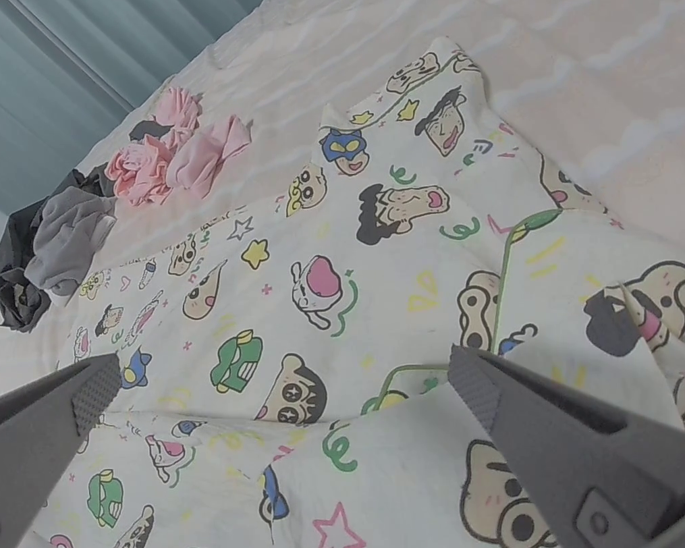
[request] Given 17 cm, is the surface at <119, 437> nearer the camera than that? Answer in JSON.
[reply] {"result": false}
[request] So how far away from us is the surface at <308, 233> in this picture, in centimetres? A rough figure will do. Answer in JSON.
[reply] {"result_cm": 26}
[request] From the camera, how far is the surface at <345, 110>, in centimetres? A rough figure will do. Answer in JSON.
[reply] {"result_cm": 31}
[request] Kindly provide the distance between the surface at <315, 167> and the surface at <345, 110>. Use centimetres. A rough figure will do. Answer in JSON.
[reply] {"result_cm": 9}
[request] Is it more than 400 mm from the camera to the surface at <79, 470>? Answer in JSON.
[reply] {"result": false}
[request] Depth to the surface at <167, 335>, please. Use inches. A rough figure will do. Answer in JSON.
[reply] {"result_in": 11}
